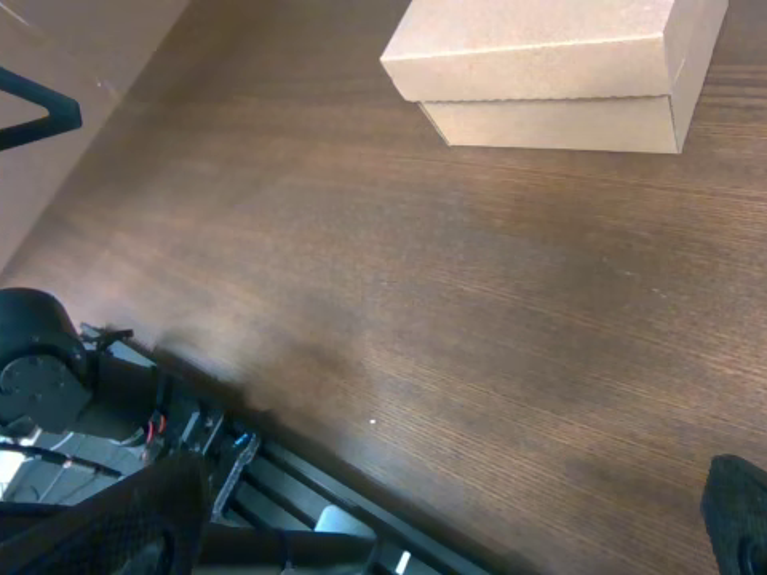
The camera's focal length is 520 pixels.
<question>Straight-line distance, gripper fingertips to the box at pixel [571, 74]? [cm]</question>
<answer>Around 27.7 cm.</answer>
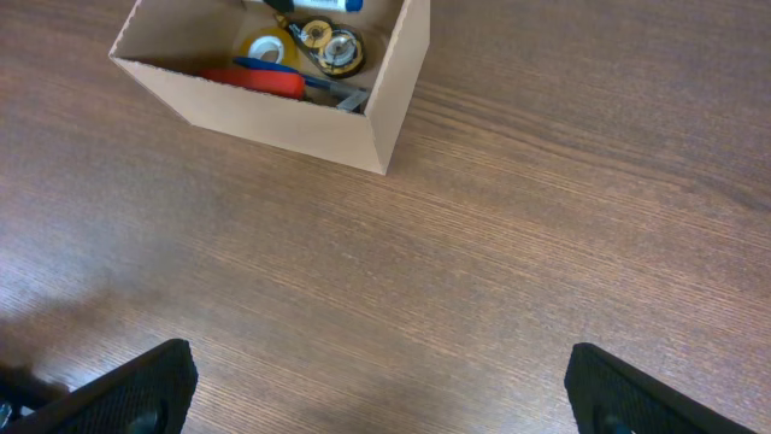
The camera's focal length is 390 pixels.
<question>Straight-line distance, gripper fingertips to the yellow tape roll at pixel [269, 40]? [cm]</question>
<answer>Around 34.6 cm.</answer>
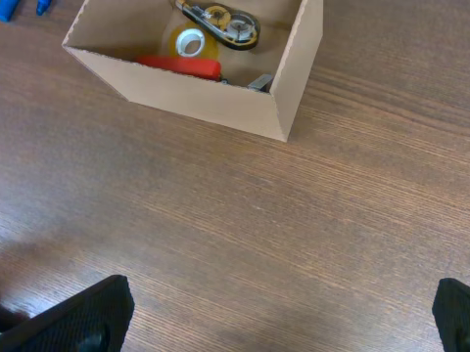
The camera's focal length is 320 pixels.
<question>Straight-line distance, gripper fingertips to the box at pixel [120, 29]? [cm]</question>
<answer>Around 33.4 cm.</answer>
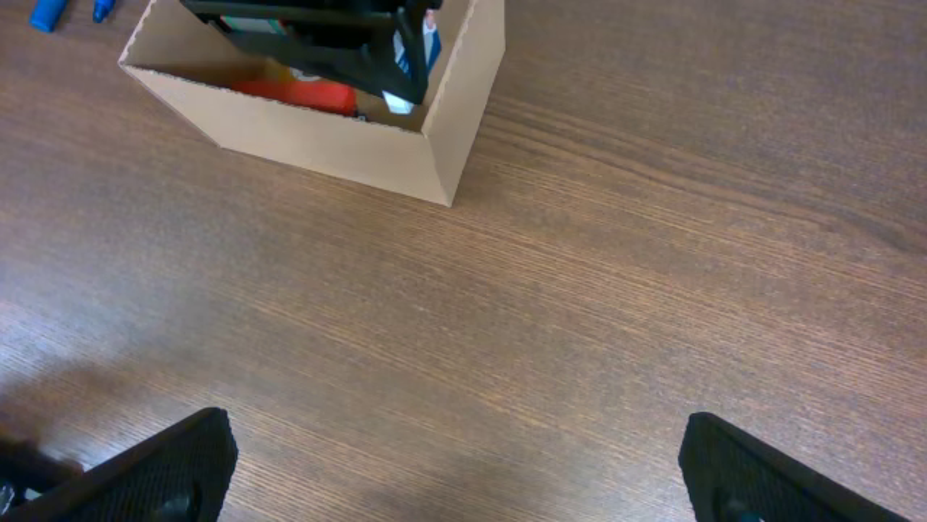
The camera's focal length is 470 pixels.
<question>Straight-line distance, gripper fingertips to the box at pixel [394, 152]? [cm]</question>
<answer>Around 19.9 cm.</answer>
